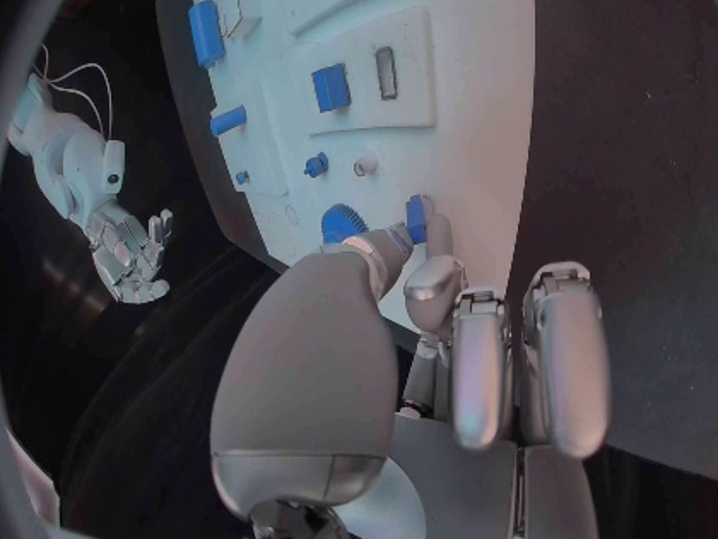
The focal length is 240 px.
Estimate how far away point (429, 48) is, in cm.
10.0
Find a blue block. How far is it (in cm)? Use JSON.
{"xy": [330, 82], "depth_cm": 12.2}
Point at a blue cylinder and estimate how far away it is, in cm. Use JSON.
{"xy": [231, 118], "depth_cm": 18.6}
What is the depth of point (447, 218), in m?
0.142
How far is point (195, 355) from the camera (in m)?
0.609
